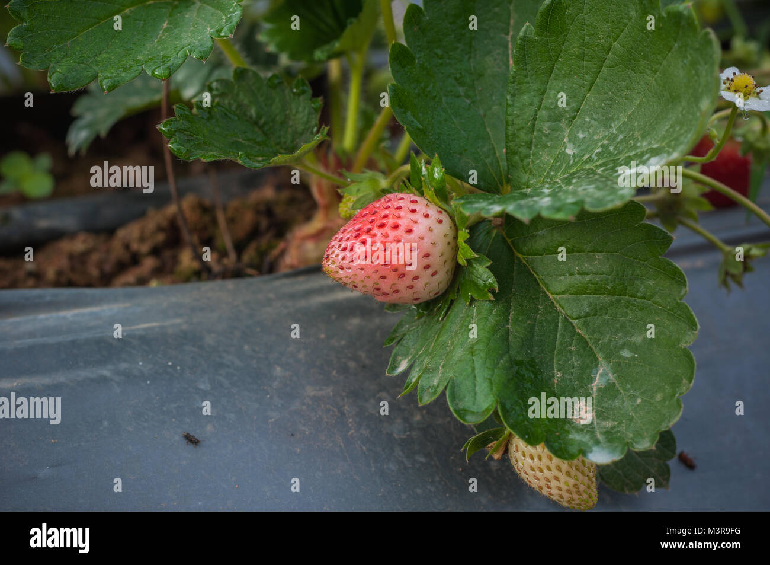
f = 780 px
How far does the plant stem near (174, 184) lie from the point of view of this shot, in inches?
About 10.3 in.

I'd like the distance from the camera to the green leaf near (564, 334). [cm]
It's about 17.9 cm away.

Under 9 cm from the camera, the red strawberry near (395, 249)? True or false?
False.

